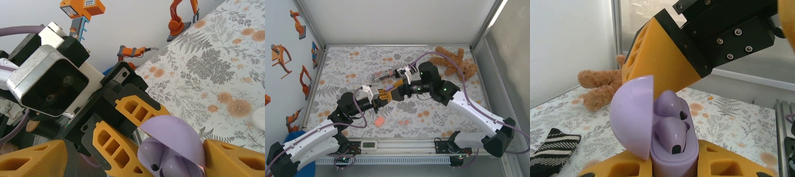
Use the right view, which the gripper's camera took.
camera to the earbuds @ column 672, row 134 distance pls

7.2 cm

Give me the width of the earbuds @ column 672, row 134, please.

1.2 cm

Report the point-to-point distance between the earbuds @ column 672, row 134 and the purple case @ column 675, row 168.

1.2 cm

